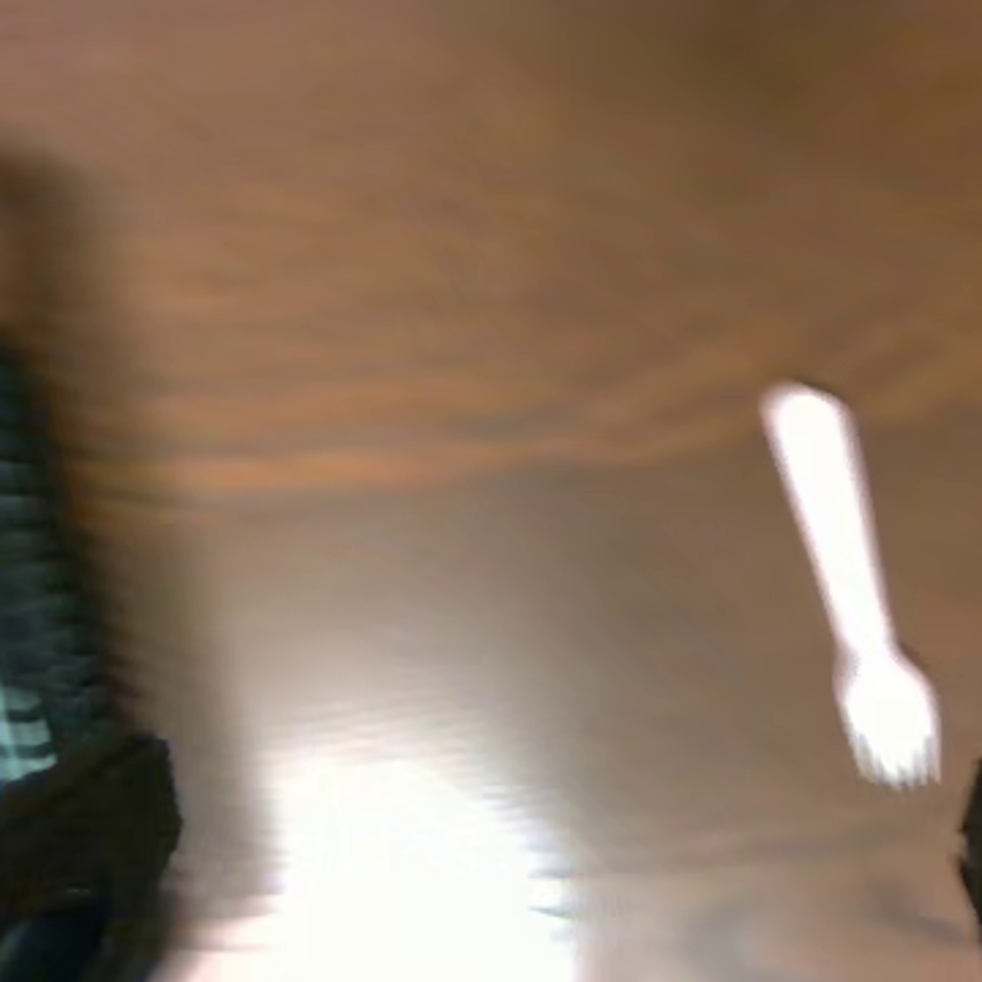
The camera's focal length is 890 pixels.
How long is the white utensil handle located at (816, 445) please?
Around 4 inches long.

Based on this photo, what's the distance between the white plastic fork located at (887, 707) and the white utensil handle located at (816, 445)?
Approximately 4 inches.

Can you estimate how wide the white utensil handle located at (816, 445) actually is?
Around 1 inch across.

